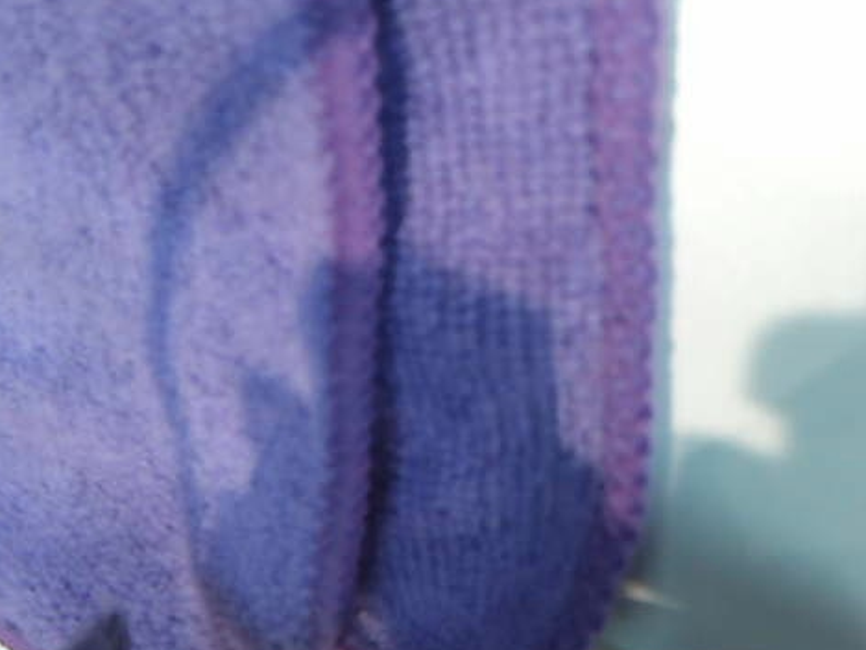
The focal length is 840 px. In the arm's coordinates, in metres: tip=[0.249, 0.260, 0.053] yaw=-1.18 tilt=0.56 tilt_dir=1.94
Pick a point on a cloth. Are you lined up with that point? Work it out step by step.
Cloth: pixel (362, 311)
Where the gripper would land: (361, 577)
Error right in the image ≈ -0.002 m
Error up in the image ≈ 0.035 m
Image right, in the arm's axes = (cos(yaw), sin(yaw)) = (cos(-1.18), sin(-1.18)) = (0.381, -0.925)
Image up, in the arm's axes = (-sin(yaw), cos(yaw)) = (0.925, 0.381)
Move = error right * image right + error up * image up = -0.002 * (0.381, -0.925) + 0.035 * (0.925, 0.381) = (0.032, 0.015) m
New position = tip + move = (0.249, 0.260) + (0.032, 0.015) = (0.281, 0.275) m
Distance to move = sqrt(0.032^2 + 0.015^2) = 0.035 m
Lined up (within 0.02 m)? 0.035 >= 0.02, so no
